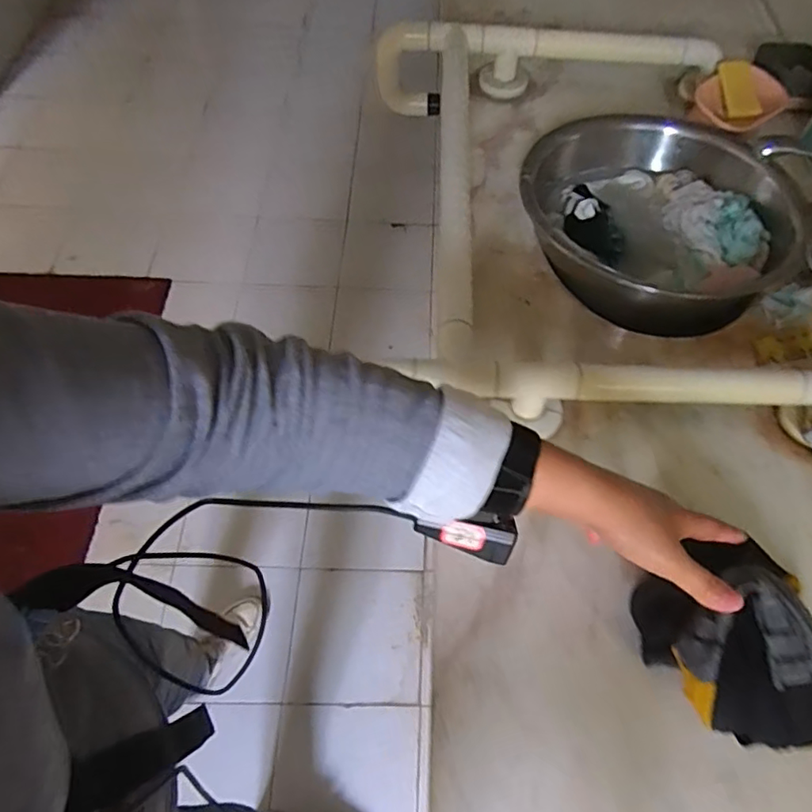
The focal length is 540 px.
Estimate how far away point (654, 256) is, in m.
0.64
